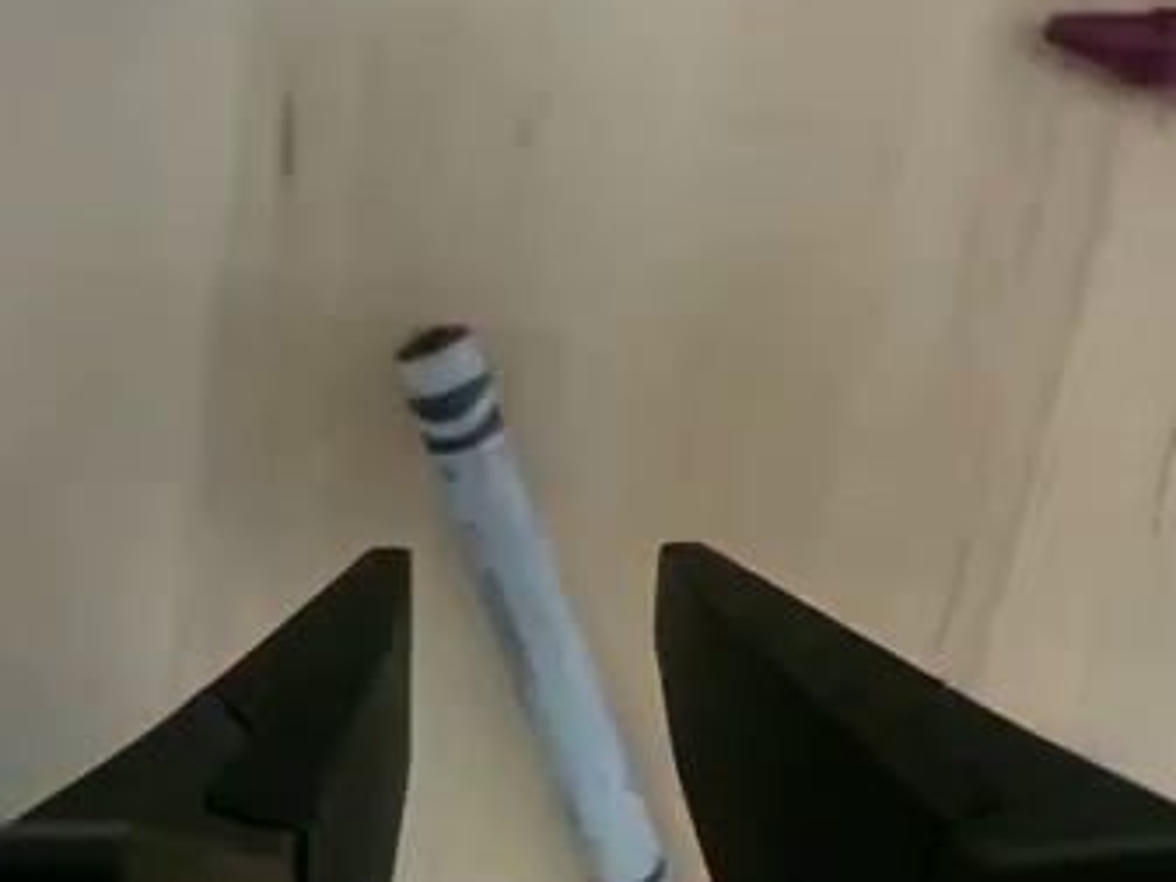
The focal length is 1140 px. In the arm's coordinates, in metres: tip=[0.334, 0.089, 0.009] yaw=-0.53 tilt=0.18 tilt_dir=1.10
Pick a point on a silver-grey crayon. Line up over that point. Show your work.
Silver-grey crayon: at (540, 659)
Spot straight below the gripper: (540, 536)
Offset right in the image ≈ 0.001 m
Offset up in the image ≈ -0.015 m
Image right, in the arm's axes = (cos(yaw), sin(yaw)) = (cos(-0.53), sin(-0.53)) = (0.863, -0.506)
Image up, in the arm's axes = (-sin(yaw), cos(yaw)) = (0.506, 0.863)
Move = offset right · image right + offset up · image up = 0.001 · (0.863, -0.506) + (-0.015) · (0.506, 0.863) = (-0.007, -0.013) m
Goal = tip + move = (0.334, 0.089) + (-0.007, -0.013) = (0.327, 0.076) m
Distance to move = √((-0.007)² + (-0.013)²) = 0.015 m
Lined up before the move (within 0.02 m)? 0.015 < 0.02, so yes
